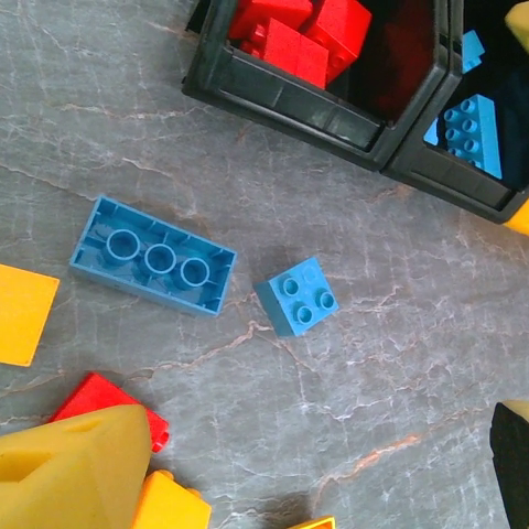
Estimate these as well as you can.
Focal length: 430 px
Operator: Tapping the blue brick at pixel column 470, row 121 on its left side as the camera sees it: will that move the blue brick at pixel column 470, row 121 away from the yellow brick at pixel column 7, row 300?
Robot: yes
Operator: If the camera had to face away from the yellow brick at pixel column 7, row 300, which way would it rotate, left or right?
Robot: right
Operator: If the two objects switched spots, which would shift right in the camera's view, the blue brick at pixel column 470, row 121 or the blue lego at pixel column 297, row 298?
Robot: the blue lego
Operator: If pixel rows were numbered from the bottom of the photo upward, which of the blue brick at pixel column 470, row 121 or the yellow brick at pixel column 7, row 300 would sit on a higher-numbered row?
Robot: the blue brick
